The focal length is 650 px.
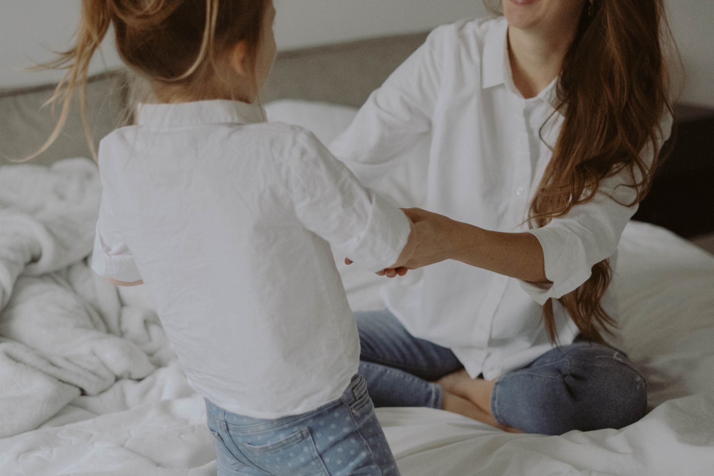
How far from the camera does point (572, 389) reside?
1.09 metres

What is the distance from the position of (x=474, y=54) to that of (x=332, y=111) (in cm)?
76

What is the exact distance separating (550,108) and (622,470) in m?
0.58

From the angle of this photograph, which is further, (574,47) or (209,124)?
(574,47)

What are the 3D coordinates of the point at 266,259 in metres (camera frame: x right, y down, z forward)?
(-0.09, 0.02, 0.66)

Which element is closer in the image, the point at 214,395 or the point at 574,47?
the point at 214,395

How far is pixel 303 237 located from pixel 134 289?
0.88 metres

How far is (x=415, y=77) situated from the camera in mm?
1223

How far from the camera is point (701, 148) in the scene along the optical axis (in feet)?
7.47

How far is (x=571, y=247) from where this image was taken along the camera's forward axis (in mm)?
896

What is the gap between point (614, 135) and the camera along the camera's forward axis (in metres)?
1.04

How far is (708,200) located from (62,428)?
227 centimetres

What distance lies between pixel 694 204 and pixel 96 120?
2.05 meters

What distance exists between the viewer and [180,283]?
71 cm

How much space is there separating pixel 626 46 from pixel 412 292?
0.60 metres

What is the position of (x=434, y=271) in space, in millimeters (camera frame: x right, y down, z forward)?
(145, 63, 1225)

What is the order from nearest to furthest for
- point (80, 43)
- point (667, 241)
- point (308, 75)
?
point (80, 43) → point (667, 241) → point (308, 75)

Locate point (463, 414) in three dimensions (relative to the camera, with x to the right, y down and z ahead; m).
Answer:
(0.19, 0.32, 1.17)

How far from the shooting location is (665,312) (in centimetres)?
139

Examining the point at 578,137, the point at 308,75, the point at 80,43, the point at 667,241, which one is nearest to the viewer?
the point at 80,43

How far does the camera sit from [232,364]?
2.38 feet

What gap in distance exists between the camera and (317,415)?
74 cm

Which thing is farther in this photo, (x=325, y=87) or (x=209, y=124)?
(x=325, y=87)
